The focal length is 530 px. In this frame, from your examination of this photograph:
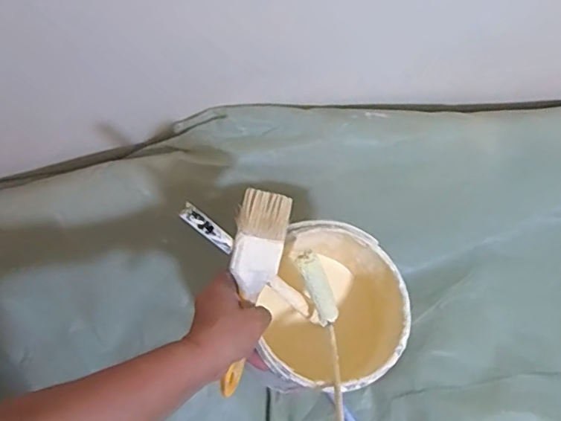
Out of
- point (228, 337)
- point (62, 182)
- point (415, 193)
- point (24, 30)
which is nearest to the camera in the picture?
point (228, 337)

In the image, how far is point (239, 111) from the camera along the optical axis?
2.292 ft

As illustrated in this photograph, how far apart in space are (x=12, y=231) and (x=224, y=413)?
0.411 metres

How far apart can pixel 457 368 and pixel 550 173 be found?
0.347 metres

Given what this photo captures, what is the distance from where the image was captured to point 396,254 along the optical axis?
89.3 centimetres

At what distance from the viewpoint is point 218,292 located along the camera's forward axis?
512mm

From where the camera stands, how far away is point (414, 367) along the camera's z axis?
0.834 meters

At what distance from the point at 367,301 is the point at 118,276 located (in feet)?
1.285

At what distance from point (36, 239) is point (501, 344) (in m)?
0.730

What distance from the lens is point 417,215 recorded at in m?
0.859

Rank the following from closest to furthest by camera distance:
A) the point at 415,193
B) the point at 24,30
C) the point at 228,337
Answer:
1. the point at 228,337
2. the point at 24,30
3. the point at 415,193

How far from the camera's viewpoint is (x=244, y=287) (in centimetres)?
51.6

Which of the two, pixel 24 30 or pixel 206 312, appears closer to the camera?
pixel 206 312

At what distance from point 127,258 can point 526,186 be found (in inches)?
25.51

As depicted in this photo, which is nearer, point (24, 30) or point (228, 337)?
point (228, 337)

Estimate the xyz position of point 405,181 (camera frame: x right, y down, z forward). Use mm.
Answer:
(189, -44, 805)

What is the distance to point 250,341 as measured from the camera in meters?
0.491

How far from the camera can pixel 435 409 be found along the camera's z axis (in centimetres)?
79.5

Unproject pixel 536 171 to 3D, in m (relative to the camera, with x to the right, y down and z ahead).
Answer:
(0.411, -0.063, 0.852)

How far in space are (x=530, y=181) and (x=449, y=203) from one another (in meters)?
0.138

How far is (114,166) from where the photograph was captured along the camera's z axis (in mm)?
728

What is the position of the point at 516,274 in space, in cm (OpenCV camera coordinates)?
(40.4, 10.9, 91.1)

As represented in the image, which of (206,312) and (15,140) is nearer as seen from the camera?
(206,312)
